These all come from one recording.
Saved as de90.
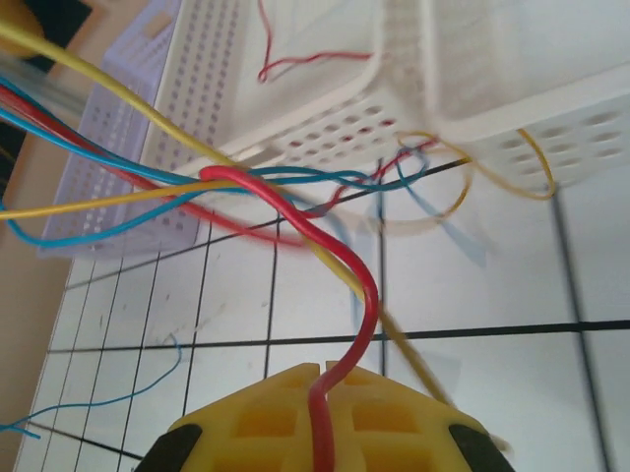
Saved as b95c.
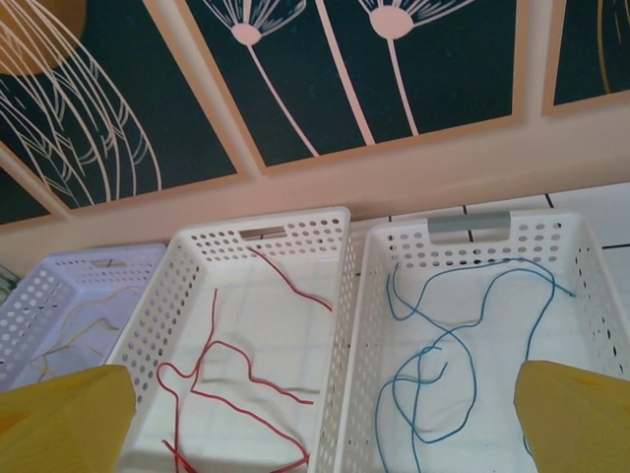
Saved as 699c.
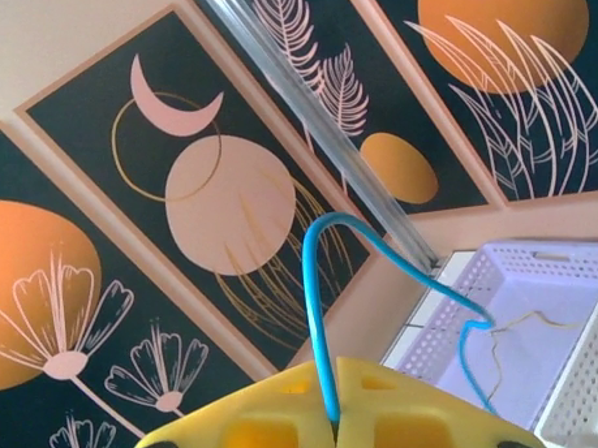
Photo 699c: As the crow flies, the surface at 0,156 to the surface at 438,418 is 82 cm.
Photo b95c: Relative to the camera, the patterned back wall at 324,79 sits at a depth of 43 cm.
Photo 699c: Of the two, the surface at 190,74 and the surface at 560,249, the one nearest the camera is the surface at 560,249.
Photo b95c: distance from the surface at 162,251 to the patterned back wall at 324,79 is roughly 31 cm
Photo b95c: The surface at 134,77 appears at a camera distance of 45 cm.
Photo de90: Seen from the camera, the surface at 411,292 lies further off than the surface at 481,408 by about 4 cm.
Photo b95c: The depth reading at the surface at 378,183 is 53 cm.
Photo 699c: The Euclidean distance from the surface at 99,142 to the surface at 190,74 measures 20 cm.
